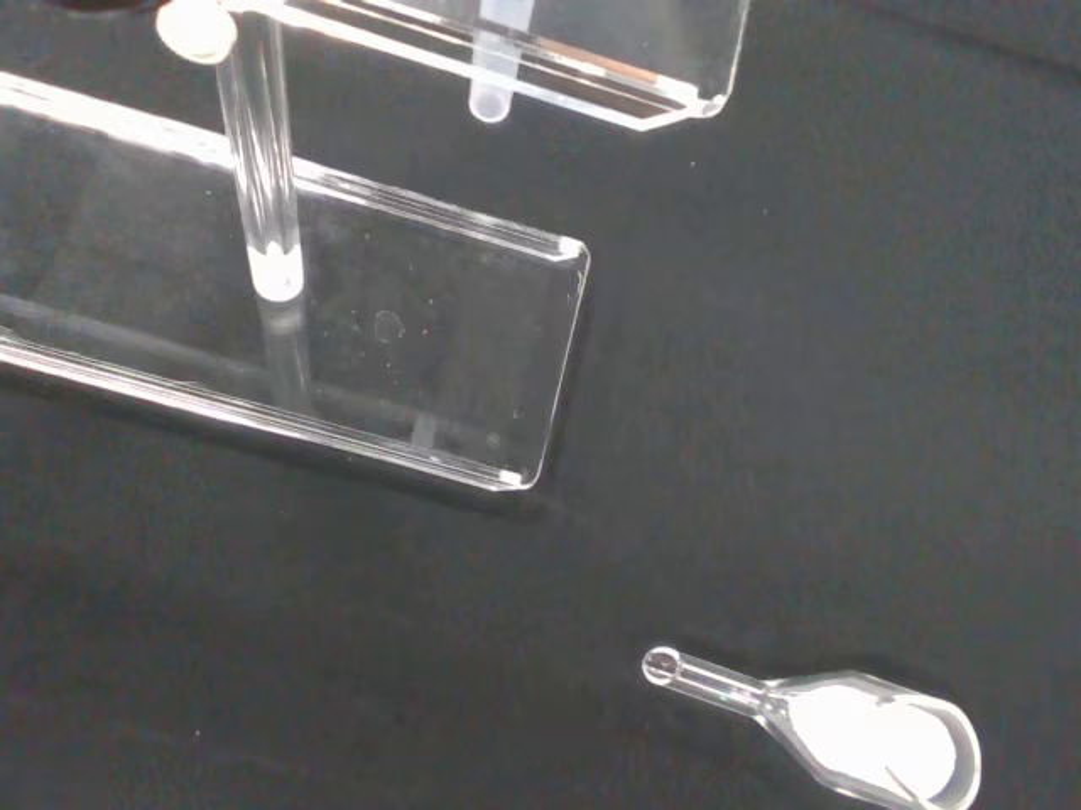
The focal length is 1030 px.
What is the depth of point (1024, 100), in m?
0.444
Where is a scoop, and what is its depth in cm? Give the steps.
Pixel: (890, 746)
Opposite edges: (642, 663), (980, 776)
Size in the image = √((980 − 642)² + (776 − 663)²) = 356 px
True size ≈ 11.0 cm
Distance from the camera = focal length × true size ÷ size in the image = 1030 × 11.0 ÷ 356 = 31.8 cm
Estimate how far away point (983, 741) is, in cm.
33.4
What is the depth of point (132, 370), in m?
0.329
